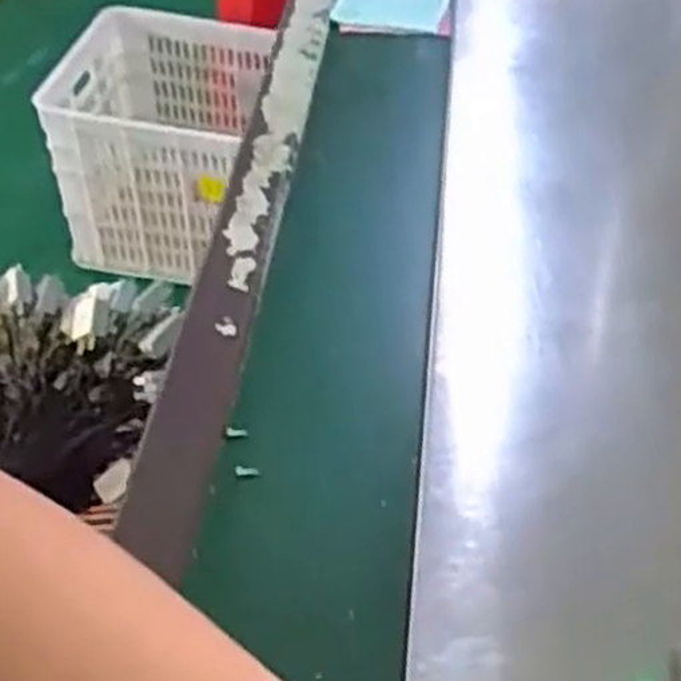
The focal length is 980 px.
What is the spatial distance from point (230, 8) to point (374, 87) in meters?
1.599

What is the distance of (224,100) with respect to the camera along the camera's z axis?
2046 millimetres

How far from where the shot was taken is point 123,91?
6.527 ft

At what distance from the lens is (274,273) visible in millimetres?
618

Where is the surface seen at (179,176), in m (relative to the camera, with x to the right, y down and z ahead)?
(-0.267, -0.271, 1.761)

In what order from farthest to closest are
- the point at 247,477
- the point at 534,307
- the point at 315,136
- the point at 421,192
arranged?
the point at 534,307 → the point at 315,136 → the point at 421,192 → the point at 247,477

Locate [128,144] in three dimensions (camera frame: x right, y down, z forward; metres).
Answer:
(-0.344, -0.317, 1.737)

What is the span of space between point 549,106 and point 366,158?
32.7cm

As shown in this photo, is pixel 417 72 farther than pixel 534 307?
No

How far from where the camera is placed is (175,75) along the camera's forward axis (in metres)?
2.029

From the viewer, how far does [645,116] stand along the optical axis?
3.163 ft

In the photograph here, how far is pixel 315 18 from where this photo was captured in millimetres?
864

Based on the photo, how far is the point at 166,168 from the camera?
5.754 ft

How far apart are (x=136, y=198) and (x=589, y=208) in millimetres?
985

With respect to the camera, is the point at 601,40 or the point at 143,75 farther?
the point at 143,75

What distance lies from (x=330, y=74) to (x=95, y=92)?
1.170 metres

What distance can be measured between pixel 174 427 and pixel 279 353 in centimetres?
8.0

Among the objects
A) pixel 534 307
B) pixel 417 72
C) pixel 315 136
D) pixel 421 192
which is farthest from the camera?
pixel 534 307

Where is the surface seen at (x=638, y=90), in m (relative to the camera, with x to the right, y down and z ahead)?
(0.290, -0.239, 0.955)

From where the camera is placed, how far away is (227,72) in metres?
1.993

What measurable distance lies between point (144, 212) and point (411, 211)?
1.228 m

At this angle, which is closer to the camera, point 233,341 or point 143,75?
point 233,341

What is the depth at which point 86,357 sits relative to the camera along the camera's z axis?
3.244 ft
